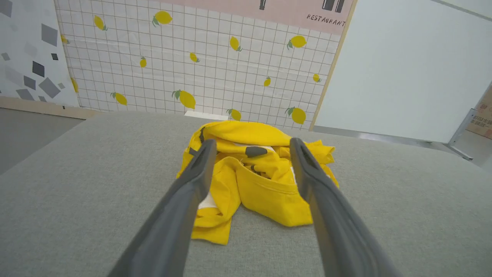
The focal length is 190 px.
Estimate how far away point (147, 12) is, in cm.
75.2
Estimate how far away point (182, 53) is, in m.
0.836
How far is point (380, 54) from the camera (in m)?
1.004
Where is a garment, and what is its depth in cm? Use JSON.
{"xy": [253, 180], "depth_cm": 22.4}
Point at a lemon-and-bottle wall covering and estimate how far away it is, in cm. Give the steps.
Pixel: (229, 58)
Edge pixels: (68, 64), (331, 64)
Size in the image = 331 - 68 = 263 px
Physical size ≈ 123.1 cm
Distance = focal length × physical size / size in the image = 190 × 123.1 / 263 = 88.9 cm
